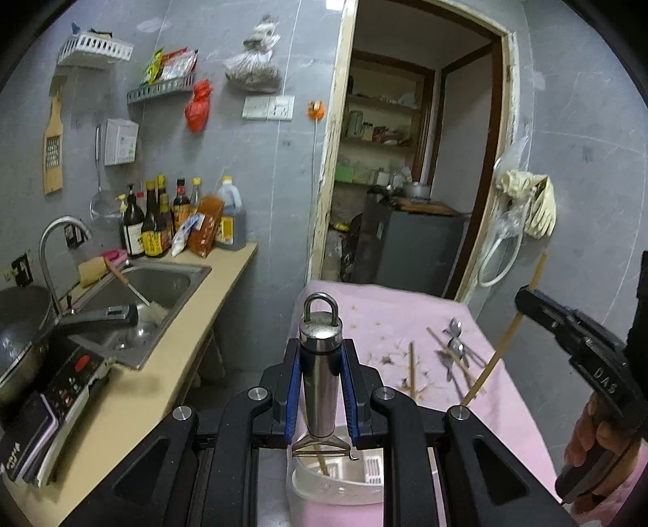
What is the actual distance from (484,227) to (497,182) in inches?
8.26

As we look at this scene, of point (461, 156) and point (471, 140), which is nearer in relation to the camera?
point (471, 140)

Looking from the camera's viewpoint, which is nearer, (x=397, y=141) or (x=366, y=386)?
(x=366, y=386)

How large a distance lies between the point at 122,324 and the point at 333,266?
1.72 meters

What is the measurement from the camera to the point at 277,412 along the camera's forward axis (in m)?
0.07

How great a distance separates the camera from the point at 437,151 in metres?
1.62

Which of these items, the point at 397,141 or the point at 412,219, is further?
the point at 397,141

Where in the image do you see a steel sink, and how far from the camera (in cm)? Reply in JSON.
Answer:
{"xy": [154, 292], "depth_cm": 67.8}

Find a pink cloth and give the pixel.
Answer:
(523,430)

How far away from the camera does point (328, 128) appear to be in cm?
71.8

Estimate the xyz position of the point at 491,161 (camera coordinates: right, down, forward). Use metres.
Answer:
(0.733, -0.516, 0.788)

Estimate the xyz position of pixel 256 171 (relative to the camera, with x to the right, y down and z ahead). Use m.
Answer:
(-0.219, -0.384, 0.785)

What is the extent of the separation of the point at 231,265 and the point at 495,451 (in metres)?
0.77

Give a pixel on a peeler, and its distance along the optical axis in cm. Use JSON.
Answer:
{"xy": [320, 377], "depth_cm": 10.9}

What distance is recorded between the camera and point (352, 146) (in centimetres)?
190.2

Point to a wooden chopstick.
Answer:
(323, 464)

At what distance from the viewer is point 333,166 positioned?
79.8cm

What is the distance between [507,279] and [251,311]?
1.14 meters

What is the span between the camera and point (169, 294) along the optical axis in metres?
0.68

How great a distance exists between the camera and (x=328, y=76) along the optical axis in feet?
2.04

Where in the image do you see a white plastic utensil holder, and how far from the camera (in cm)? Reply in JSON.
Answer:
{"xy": [344, 483], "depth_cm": 16.9}

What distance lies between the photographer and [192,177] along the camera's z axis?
780 millimetres
